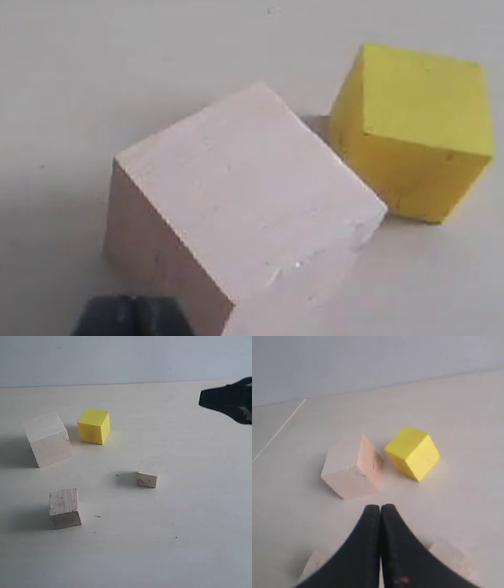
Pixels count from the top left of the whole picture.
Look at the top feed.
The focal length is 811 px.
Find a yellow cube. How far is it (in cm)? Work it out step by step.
Position in the image: (412, 128)
Endpoints: (328, 120), (494, 150)
Size in the image = √((494 - 328)² + (150 - 120)²) = 169 px
Actual size ≈ 8.6 cm
Distance = focal length · actual size / size in the image = 811 · 8.6 / 169 = 41.3 cm
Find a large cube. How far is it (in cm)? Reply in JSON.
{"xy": [244, 214], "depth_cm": 31.9}
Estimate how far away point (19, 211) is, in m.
0.40
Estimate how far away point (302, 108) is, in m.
0.46
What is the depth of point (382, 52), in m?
0.41
